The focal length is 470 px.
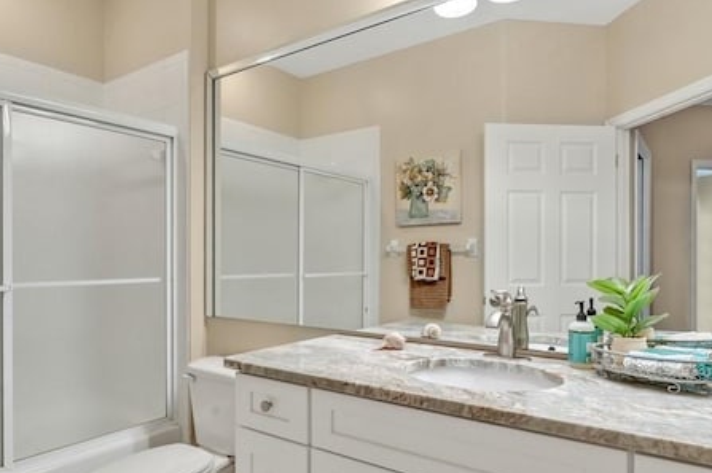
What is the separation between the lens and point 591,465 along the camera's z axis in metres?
0.84

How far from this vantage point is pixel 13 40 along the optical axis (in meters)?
2.50

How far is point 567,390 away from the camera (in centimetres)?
106

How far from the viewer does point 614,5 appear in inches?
54.3

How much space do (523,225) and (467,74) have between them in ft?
1.76

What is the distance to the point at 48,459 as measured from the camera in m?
1.83

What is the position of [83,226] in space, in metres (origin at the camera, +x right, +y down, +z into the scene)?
(-1.16, -0.04, 2.02)

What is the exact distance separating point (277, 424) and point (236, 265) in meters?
1.14

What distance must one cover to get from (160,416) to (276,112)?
1549mm

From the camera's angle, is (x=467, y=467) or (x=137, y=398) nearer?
(x=467, y=467)

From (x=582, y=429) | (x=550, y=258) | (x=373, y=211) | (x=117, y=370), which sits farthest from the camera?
(x=117, y=370)

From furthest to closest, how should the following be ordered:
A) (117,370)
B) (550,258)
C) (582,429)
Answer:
(117,370) > (550,258) > (582,429)

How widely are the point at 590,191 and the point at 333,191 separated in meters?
0.95

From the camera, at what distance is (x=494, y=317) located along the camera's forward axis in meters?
1.46

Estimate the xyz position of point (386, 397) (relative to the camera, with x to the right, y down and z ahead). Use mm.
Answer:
(71, 376, 1090)

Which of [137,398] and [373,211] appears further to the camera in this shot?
[137,398]

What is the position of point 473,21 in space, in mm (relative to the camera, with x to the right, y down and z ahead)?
(387, -702, 1592)

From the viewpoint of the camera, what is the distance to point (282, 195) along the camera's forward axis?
216cm

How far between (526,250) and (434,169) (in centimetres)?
42

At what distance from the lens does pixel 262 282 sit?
7.29 feet

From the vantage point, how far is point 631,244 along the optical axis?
134cm

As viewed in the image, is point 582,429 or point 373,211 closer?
point 582,429

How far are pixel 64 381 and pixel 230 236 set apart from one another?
3.05 ft
